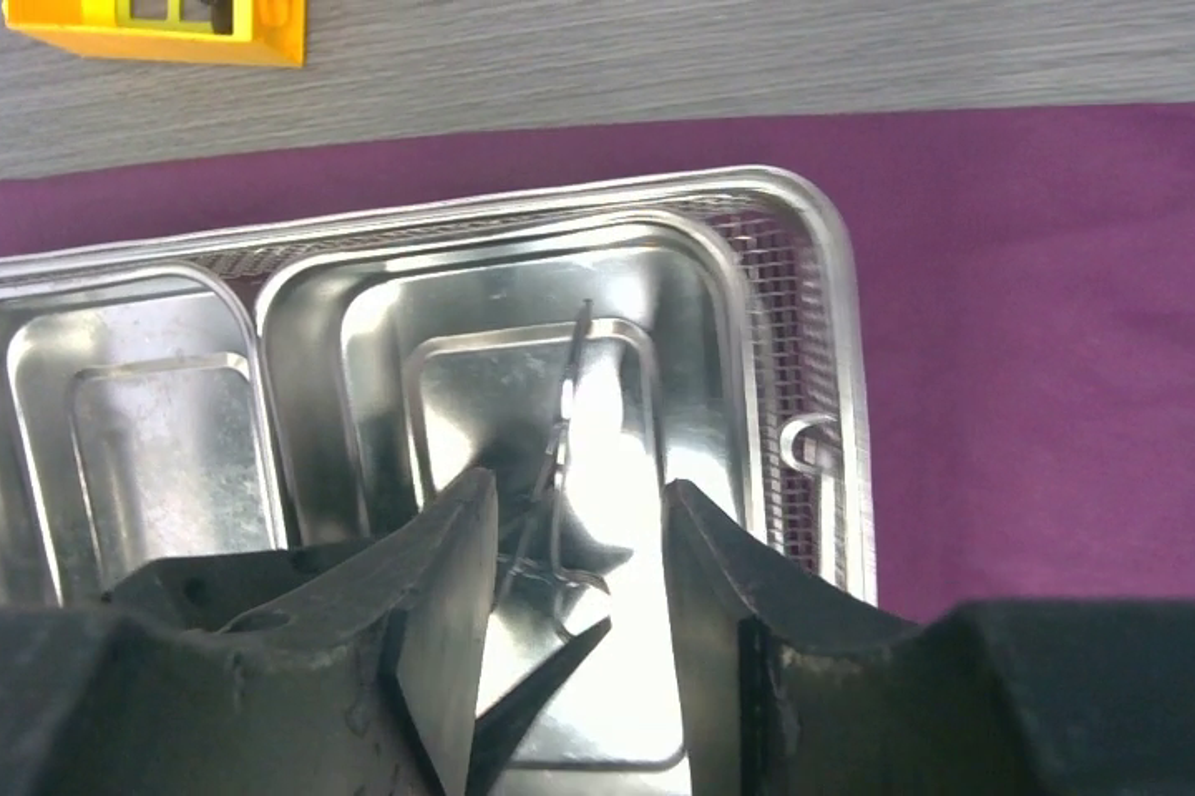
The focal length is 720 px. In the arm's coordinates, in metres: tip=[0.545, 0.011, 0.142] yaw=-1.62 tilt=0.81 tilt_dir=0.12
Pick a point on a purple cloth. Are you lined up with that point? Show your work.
Purple cloth: pixel (1081, 232)
Where the gripper would land if lowered straight down: (634, 433)
Error right in the picture ≈ 0.145 m
Error up in the picture ≈ 0.068 m
Picture right, in the arm's axes = (cos(yaw), sin(yaw)) = (cos(-1.62), sin(-1.62)) = (-0.049, -0.999)
Picture up, in the arm's axes = (-sin(yaw), cos(yaw)) = (0.999, -0.049)
Move = error right · picture right + error up · picture up = 0.145 · (-0.049, -0.999) + 0.068 · (0.999, -0.049) = (0.061, -0.148) m
Target = tip + move = (0.545, 0.011) + (0.061, -0.148) = (0.606, -0.137) m
Length of the move = √(0.061² + (-0.148)²) = 0.160 m
Lined up (within 0.02 m)? 0.160 ≥ 0.02, so no
